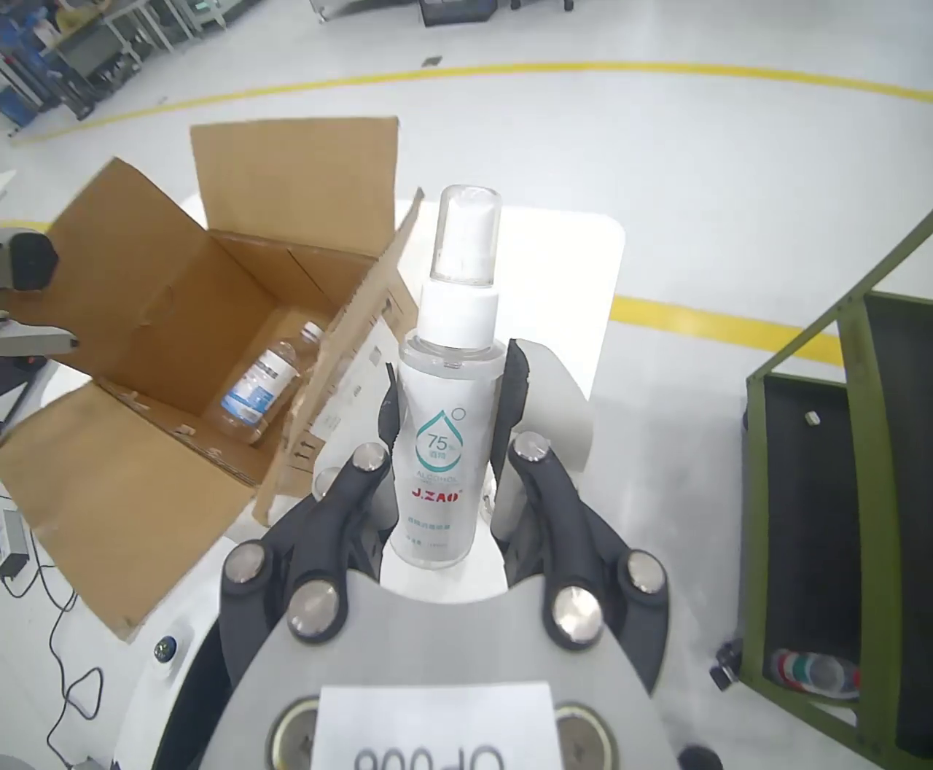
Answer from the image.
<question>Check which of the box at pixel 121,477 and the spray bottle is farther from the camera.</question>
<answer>box</answer>
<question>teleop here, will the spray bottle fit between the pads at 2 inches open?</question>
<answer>Yep</answer>
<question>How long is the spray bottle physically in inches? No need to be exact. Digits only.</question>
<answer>5</answer>
